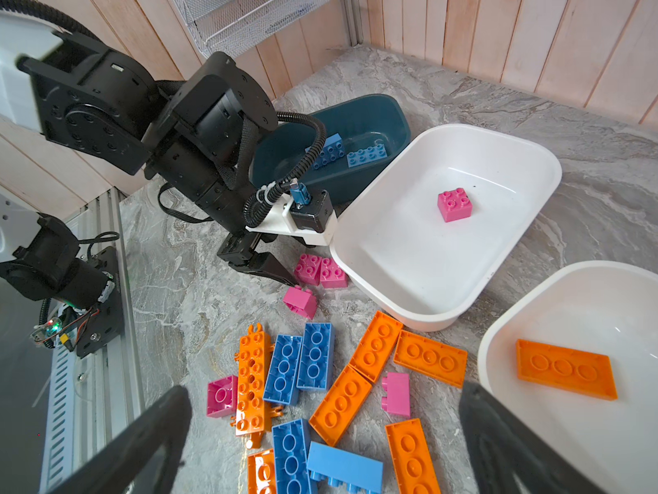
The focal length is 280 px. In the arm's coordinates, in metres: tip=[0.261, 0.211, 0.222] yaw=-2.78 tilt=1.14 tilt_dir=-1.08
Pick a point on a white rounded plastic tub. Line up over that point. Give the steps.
White rounded plastic tub: at (421, 263)
Going straight down, the gripper lands at: (381, 441)
Error right in the image: about 0.073 m
Error up in the image: about 0.167 m
Image right, in the arm's axes = (cos(yaw), sin(yaw)) = (cos(-2.78), sin(-2.78)) = (-0.935, -0.354)
Image up, in the arm's axes = (-sin(yaw), cos(yaw)) = (0.354, -0.935)
Move = error right * image right + error up * image up = 0.073 * (-0.935, -0.354) + 0.167 * (0.354, -0.935) = (-0.009, -0.182) m
Target = tip + move = (0.261, 0.211) + (-0.009, -0.182) = (0.252, 0.029) m
Length of the move = sqrt((-0.009)^2 + (-0.182)^2) = 0.182 m
Lined up before moving (within 0.02 m)? 0.182 >= 0.02, so no
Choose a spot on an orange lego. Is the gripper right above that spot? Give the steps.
Orange lego: at (578, 371)
Going straight down, the gripper lands at: (381, 441)
Error right in the image: about 0.172 m
Error up in the image: about 0.041 m
Image right, in the arm's axes = (cos(yaw), sin(yaw)) = (cos(-2.78), sin(-2.78)) = (-0.935, -0.354)
Image up, in the arm's axes = (-sin(yaw), cos(yaw)) = (0.354, -0.935)
Move = error right * image right + error up * image up = 0.172 * (-0.935, -0.354) + 0.041 * (0.354, -0.935) = (-0.146, -0.099) m
Target = tip + move = (0.261, 0.211) + (-0.146, -0.099) = (0.115, 0.112) m
Length of the move = sqrt((-0.146)^2 + (-0.099)^2) = 0.176 m
Lined up (within 0.02 m)? 0.176 >= 0.02, so no
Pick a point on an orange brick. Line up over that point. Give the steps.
Orange brick: at (347, 393)
Going straight down, the gripper lands at: (381, 441)
Error right in the image: about -0.027 m
Error up in the image: about 0.037 m
Image right, in the arm's axes = (cos(yaw), sin(yaw)) = (cos(-2.78), sin(-2.78)) = (-0.935, -0.354)
Image up, in the arm's axes = (-sin(yaw), cos(yaw)) = (0.354, -0.935)
Move = error right * image right + error up * image up = -0.027 * (-0.935, -0.354) + 0.037 * (0.354, -0.935) = (0.038, -0.025) m
Target = tip + move = (0.261, 0.211) + (0.038, -0.025) = (0.299, 0.186) m
Length of the move = sqrt(0.038^2 + (-0.025)^2) = 0.045 m
Lined up before moving (within 0.02 m)? 0.045 >= 0.02, so no
